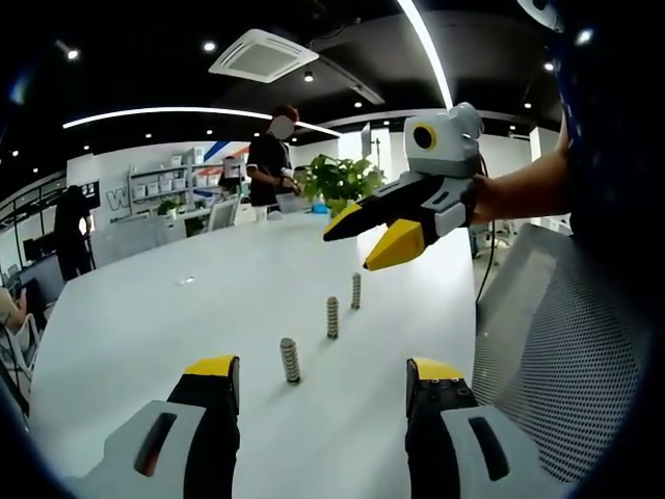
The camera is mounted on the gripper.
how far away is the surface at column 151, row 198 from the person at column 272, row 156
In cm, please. I get 444.9 cm.
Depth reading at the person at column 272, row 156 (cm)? The person at column 272, row 156 sits about 158.5 cm away.
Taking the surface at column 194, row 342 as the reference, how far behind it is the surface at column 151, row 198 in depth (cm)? Around 357.8 cm, I think.
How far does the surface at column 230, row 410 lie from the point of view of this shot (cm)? Approximately 7.0 cm.
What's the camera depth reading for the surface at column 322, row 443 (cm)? Depth: 13.4 cm.
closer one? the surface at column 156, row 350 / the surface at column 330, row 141 The surface at column 156, row 350, I think.
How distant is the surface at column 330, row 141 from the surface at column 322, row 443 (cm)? 665.5 cm or so.
